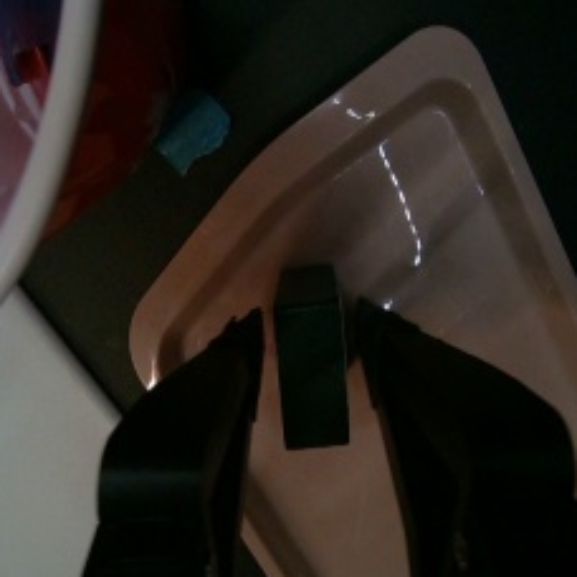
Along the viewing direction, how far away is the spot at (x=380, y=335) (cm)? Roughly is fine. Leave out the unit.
12
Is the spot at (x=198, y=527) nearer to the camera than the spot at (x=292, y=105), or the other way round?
spot at (x=198, y=527)
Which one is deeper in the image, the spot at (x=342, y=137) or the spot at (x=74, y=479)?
spot at (x=74, y=479)
